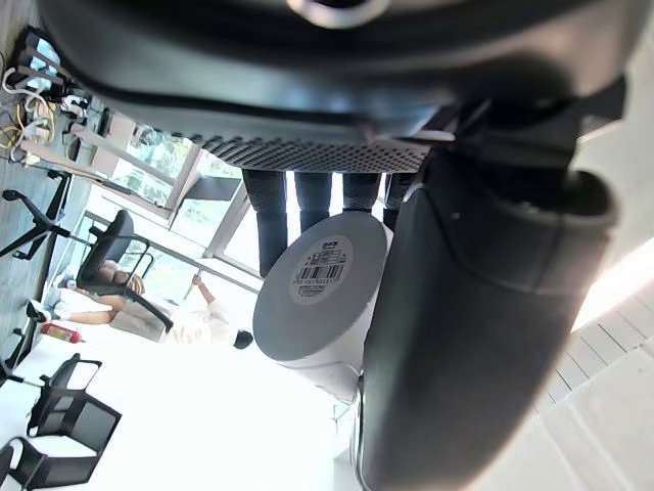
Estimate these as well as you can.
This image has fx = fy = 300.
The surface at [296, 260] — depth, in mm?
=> 128 mm
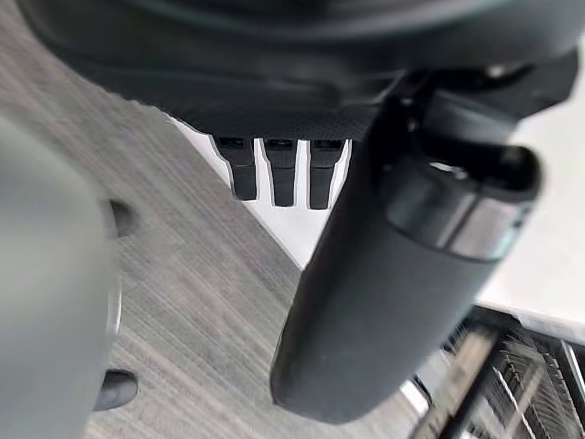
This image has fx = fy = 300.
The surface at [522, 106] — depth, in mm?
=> 45 mm
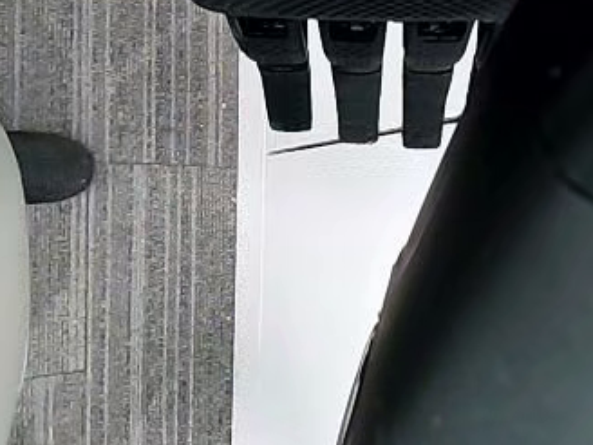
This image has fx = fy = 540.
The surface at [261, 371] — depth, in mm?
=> 598 mm
